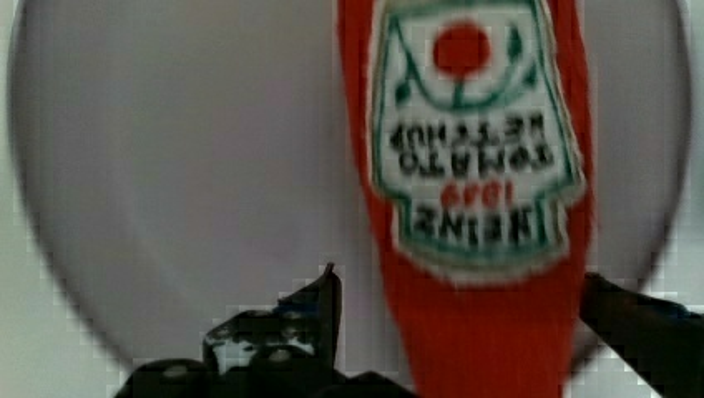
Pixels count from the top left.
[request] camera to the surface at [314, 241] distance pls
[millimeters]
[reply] 186 mm
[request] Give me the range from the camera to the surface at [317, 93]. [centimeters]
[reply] 18.6 cm
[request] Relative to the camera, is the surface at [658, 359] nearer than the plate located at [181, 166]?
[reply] yep
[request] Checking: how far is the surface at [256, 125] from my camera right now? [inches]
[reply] 7.3 in
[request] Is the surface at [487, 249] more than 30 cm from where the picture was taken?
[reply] nope
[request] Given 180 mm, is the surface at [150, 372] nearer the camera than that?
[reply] yep
